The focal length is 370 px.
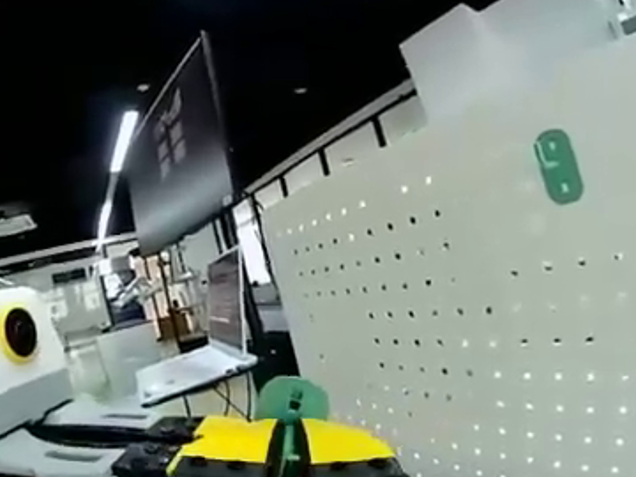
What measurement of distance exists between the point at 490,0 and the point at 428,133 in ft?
10.109

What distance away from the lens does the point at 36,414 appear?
0.126 meters

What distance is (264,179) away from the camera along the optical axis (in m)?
5.435

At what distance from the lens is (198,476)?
65 mm

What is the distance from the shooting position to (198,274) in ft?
14.963

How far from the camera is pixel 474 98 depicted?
246.4cm

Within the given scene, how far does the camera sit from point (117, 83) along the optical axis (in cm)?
249.6

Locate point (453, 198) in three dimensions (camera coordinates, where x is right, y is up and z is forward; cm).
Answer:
(9.9, 2.9, 25.9)

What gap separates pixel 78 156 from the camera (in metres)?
3.266

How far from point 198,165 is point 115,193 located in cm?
441.3

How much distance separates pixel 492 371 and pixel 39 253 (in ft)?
20.553

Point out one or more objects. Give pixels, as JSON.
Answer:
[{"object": "pegboard", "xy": [615, 341]}]

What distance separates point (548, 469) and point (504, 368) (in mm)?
98

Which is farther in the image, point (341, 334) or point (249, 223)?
point (249, 223)

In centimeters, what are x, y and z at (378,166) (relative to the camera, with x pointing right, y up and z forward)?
(5.2, 6.1, 31.2)

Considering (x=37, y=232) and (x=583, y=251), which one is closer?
(x=583, y=251)

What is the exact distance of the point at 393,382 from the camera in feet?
1.116

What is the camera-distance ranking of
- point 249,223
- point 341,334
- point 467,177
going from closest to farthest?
point 467,177 → point 341,334 → point 249,223
